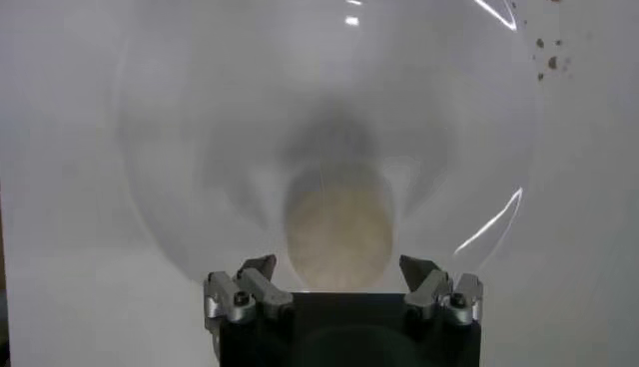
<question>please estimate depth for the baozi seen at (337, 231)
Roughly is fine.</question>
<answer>27 cm</answer>
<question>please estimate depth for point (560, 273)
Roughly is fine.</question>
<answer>29 cm</answer>
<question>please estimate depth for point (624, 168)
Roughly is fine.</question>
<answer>29 cm</answer>
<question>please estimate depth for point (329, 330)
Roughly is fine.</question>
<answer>14 cm</answer>
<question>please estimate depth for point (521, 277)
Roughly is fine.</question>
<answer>29 cm</answer>
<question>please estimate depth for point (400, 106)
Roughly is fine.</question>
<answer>27 cm</answer>
